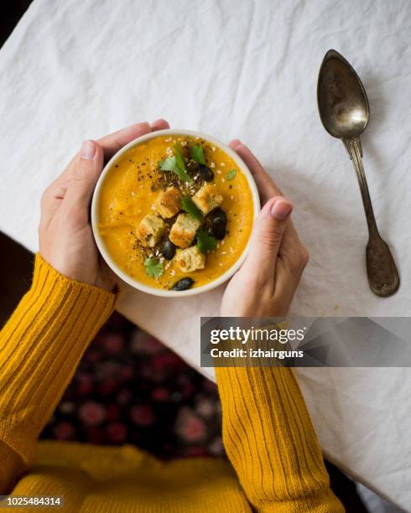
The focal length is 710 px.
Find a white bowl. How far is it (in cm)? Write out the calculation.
Position in the image: (101, 241)
Edge pixels: (142, 290), (202, 134)
Size in pixels = sqrt((202 - 142)**2 + (290 - 134)**2) = 167 px
Physical size ~ 12.9 cm
Distance = focal length * physical size / size in pixels = 710 * 12.9 / 167 = 54.8 cm
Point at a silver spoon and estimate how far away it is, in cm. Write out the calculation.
Position in the image: (349, 128)
Edge pixels: (330, 49), (387, 294)
Size in pixels = sqrt((387 - 330)**2 + (294 - 49)**2) = 252 px
Physical size ~ 20.9 cm
Distance = focal length * physical size / size in pixels = 710 * 20.9 / 252 = 58.9 cm
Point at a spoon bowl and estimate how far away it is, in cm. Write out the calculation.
Position in the image: (341, 98)
Edge pixels: (331, 49), (350, 137)
Size in pixels = sqrt((350 - 331)**2 + (137 - 49)**2) = 90 px
Physical size ~ 7.4 cm
Distance = focal length * physical size / size in pixels = 710 * 7.4 / 90 = 58.4 cm
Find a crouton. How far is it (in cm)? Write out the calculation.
Position in the image: (184, 230)
Edge pixels: (176, 245), (190, 215)
Size in pixels = sqrt((190 - 176)**2 + (245 - 215)**2) = 33 px
Physical size ~ 2.5 cm
Distance = focal length * physical size / size in pixels = 710 * 2.5 / 33 = 53.8 cm
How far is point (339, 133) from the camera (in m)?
0.588
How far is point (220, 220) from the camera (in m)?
0.543
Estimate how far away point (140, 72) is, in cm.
61.5
